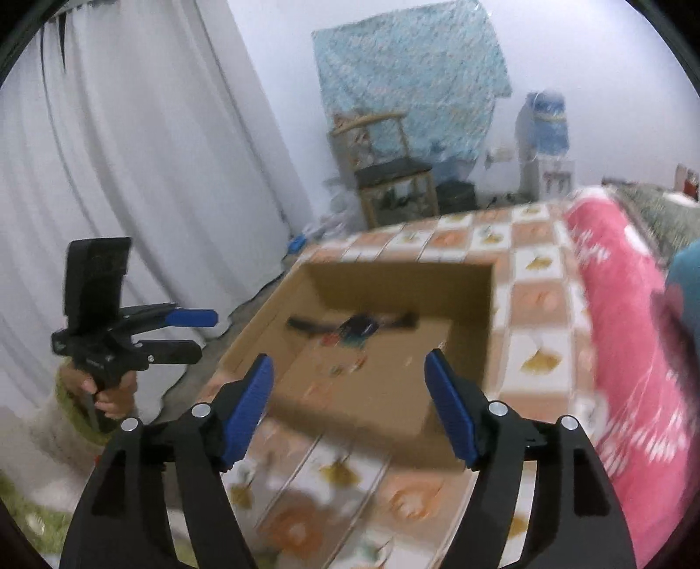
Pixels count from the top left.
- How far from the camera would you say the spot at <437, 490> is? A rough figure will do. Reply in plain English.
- Roughly 19 centimeters.
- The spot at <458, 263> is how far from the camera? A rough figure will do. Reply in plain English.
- Its depth is about 29 centimeters.
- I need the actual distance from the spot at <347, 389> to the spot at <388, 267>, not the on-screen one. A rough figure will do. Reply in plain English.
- Looks like 17 centimeters.
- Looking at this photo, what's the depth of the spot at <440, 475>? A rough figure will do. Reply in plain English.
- The depth is 21 centimeters.
